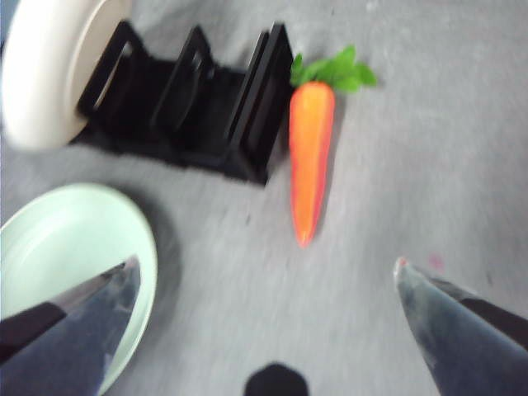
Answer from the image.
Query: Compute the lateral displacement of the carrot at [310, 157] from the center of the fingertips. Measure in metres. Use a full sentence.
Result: In the left-right direction, the carrot at [310, 157] is displaced from the claw by 0.035 m to the right.
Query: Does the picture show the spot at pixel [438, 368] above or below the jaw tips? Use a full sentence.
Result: In the picture, the spot at pixel [438, 368] is below the jaw tips.
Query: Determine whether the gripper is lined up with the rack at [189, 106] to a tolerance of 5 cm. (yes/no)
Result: No
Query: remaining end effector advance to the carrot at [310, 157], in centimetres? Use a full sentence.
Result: The forward distance from the fingertips along the approach axis to the carrot at [310, 157] is 19.2 cm.
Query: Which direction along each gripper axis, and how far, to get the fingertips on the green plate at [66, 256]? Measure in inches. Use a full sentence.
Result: It's 7.9 in to the left, 4.5 in down and 8.1 in forward in the gripper's frame.
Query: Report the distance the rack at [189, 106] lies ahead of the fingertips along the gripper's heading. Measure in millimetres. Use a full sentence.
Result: The along-axis distance from the fingertips to the rack at [189, 106] works out to 256 mm.
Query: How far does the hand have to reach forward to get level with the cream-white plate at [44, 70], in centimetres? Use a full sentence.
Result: The approach-axis offset between the TCP and the cream-white plate at [44, 70] is 17.5 cm.
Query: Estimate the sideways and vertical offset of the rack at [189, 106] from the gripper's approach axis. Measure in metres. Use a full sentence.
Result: It's 0.079 m to the left and 0.023 m up in the gripper's frame.
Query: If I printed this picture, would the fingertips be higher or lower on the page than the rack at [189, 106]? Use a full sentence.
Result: In the picture, the fingertips appear lower than the rack at [189, 106].
